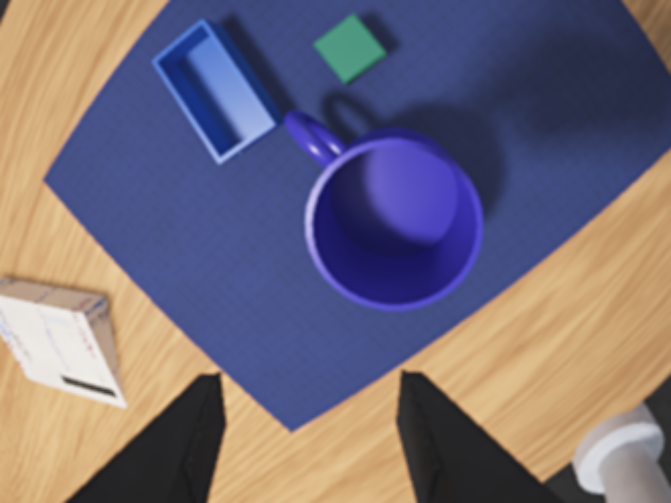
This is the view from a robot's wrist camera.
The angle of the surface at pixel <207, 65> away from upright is 90°.
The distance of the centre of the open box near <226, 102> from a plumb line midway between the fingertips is 12 cm.
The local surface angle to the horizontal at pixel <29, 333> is 15°.
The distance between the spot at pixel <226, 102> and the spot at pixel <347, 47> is 9 cm.
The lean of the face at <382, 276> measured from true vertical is 0°.
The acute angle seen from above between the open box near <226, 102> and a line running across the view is 58°.
